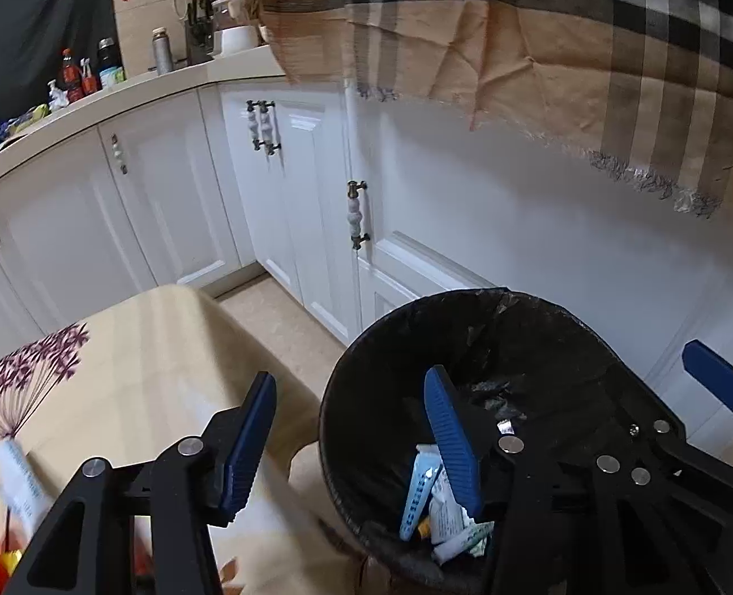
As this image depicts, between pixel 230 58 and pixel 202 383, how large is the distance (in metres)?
0.74

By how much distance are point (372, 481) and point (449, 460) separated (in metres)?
0.20

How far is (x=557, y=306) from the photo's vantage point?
0.31 meters

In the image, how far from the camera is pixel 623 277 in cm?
25.9

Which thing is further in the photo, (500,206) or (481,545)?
(500,206)

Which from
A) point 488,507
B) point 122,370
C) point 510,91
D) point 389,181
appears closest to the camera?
point 488,507

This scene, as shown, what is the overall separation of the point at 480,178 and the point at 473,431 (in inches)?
12.64

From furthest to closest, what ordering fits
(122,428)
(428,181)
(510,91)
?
1. (428,181)
2. (510,91)
3. (122,428)

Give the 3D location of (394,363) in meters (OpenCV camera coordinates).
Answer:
(0.027, 0.062, 0.321)

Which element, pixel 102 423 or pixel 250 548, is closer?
pixel 250 548

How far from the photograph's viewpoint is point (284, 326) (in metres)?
1.05

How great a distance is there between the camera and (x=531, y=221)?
320mm

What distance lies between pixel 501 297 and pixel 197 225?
94.8 cm

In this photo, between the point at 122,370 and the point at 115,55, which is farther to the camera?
the point at 115,55

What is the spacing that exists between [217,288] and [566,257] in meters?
1.11

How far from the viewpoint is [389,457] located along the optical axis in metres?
0.28

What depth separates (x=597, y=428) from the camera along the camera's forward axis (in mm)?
247

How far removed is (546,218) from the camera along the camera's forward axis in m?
0.30

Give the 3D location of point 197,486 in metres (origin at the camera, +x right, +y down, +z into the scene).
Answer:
(-0.039, 0.045, 0.066)

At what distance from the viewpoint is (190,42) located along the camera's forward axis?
35.52 inches

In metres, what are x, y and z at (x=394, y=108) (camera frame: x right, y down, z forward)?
(0.038, -0.235, 0.387)

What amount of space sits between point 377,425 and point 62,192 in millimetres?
957

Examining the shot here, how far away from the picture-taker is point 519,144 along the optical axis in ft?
0.94
